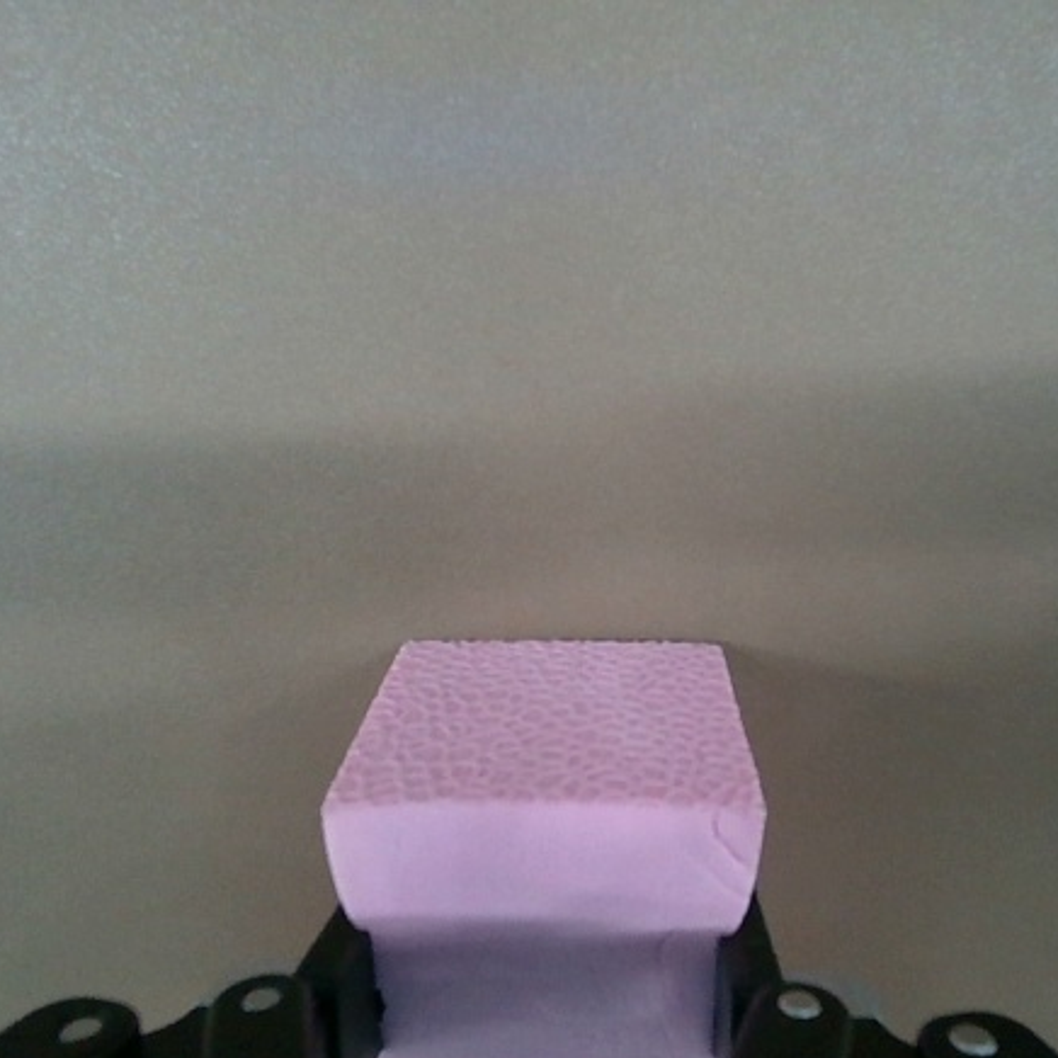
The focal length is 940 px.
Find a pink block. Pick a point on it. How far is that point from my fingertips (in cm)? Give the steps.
Where the fingertips would meet: pixel (555, 948), depth ≈ 16.4 cm
Pink block: pixel (544, 806), depth ≈ 12.3 cm
Forward = object depth − fingertip depth = 12.3 − 16.4 = -4.1 cm
Right of the fingertips ≈ 0.1 cm
Down from the fingertips ≈ -3.4 cm
Straight-line distance = √(forward² + right² + down²) = √((-4.1)² + 0.1² + (-3.4)²) = 5.3 cm
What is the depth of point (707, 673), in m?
0.161
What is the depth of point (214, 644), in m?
0.174
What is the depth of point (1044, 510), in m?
0.171
